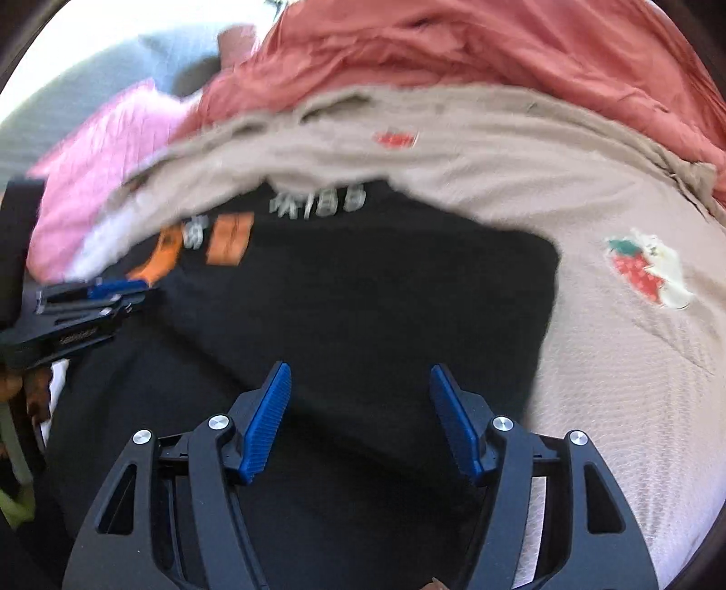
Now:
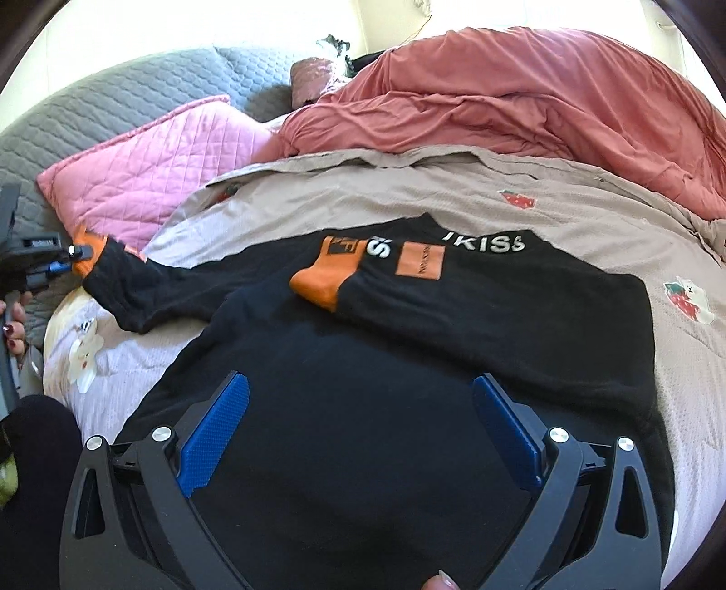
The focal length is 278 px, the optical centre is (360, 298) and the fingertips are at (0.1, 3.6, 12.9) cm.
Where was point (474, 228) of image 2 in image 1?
[318, 186]
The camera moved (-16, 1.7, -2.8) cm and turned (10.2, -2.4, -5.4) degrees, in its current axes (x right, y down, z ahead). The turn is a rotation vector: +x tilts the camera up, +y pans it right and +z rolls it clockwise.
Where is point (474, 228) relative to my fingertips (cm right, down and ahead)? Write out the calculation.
Same point in image 1: (318, 186)
Lens distortion: too large to triangulate
Depth by eye ≈ 30.5 cm
Right of the camera ≈ 13.6 cm
Down from the camera ≈ -8.4 cm
From the fingertips = (right, down, depth) - fingertips = (13.6, -8.4, 30.5) - (0.1, 3.6, 12.9) = (13.5, -12.0, 17.6) cm
Would the fingertips close on that exact spot? no
